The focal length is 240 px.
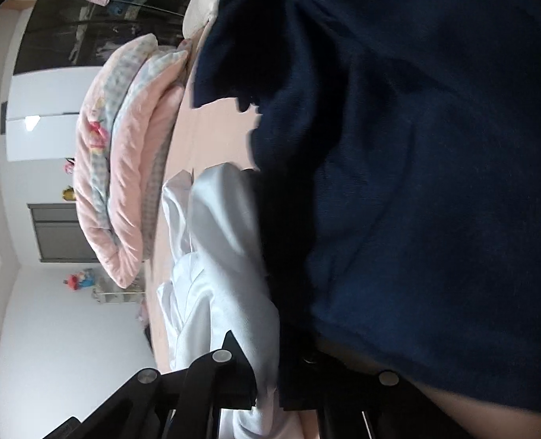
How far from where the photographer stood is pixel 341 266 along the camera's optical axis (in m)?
0.073

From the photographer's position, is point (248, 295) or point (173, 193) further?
point (173, 193)

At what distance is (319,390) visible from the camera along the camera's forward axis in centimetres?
6.1

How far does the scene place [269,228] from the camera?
3.85 inches

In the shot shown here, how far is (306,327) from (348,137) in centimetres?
7.1

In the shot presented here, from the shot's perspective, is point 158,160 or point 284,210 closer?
point 284,210

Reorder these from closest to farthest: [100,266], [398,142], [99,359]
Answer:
[398,142], [99,359], [100,266]

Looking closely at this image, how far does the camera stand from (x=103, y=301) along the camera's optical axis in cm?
226.5

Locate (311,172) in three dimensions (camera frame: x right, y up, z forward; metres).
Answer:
(0.016, 0.018, 0.091)

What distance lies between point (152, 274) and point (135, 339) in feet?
5.849

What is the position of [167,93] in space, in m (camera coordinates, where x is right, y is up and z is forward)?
(-0.289, 0.367, 0.586)

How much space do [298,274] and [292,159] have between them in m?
0.044

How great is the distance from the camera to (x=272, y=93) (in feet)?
0.303

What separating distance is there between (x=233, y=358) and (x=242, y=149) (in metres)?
0.156

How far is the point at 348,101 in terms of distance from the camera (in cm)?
7.0

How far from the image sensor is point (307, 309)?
8.5 cm

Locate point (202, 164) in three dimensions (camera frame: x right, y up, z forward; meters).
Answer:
(-0.089, 0.074, 0.307)

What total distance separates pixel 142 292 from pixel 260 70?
9.610 feet

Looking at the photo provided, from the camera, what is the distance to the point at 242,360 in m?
0.077

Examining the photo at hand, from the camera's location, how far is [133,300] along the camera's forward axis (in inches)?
96.02

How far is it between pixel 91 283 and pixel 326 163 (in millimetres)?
3255

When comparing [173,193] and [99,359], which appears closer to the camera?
[173,193]

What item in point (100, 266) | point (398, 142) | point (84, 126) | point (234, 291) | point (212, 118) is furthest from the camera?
point (100, 266)
